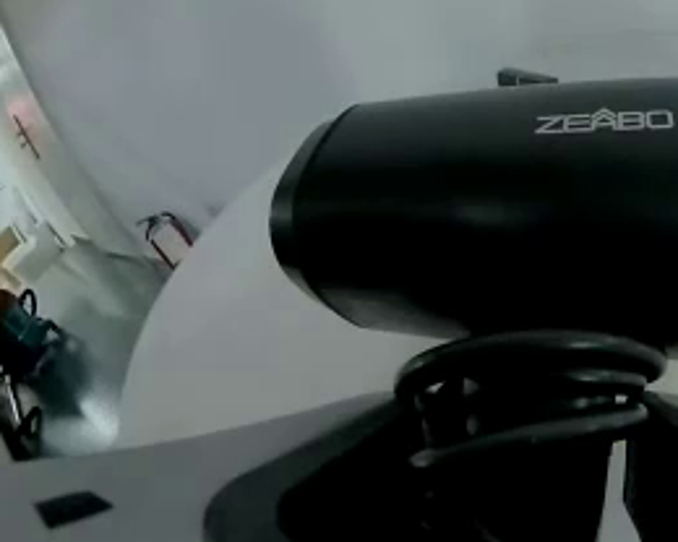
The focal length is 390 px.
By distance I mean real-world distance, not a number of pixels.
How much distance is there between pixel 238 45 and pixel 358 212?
853 millimetres

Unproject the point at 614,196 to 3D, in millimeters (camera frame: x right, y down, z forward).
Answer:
(56, -15, 67)

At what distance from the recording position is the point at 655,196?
0.062 meters

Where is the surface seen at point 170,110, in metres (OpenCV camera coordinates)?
(-0.504, -0.425, 1.146)

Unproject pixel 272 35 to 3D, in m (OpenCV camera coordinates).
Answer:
(-0.157, -0.434, 0.724)

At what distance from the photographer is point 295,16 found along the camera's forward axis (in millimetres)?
661

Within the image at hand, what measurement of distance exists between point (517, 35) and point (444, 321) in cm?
51.6

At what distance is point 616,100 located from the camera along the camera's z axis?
2.83 inches

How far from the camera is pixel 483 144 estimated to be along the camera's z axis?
0.288 feet

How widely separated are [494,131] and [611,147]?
0.097 feet

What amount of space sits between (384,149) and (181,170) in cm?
138.8

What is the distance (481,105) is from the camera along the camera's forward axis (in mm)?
94

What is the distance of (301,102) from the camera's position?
0.806 metres

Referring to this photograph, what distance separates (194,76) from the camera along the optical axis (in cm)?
96.9

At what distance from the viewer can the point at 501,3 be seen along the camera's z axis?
425 mm

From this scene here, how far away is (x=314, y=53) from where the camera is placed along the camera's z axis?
69.4 cm

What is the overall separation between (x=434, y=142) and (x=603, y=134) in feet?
0.142

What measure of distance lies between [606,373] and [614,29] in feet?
1.659
